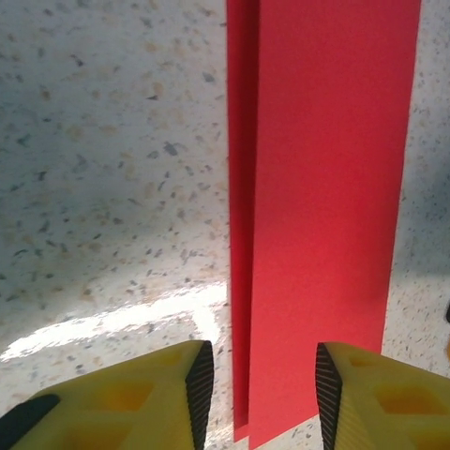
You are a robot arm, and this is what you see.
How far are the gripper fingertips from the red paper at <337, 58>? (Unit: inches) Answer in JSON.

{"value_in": 4.7}

